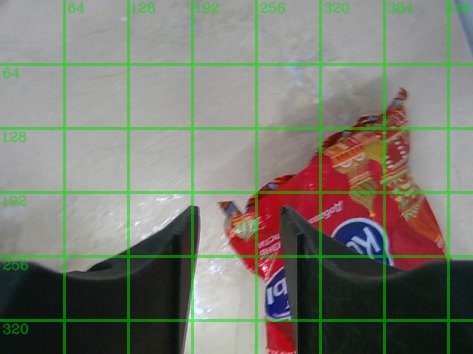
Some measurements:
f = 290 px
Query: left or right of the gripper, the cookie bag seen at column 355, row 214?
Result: right
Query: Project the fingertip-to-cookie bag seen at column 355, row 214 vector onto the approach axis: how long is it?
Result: roughly 32 millimeters
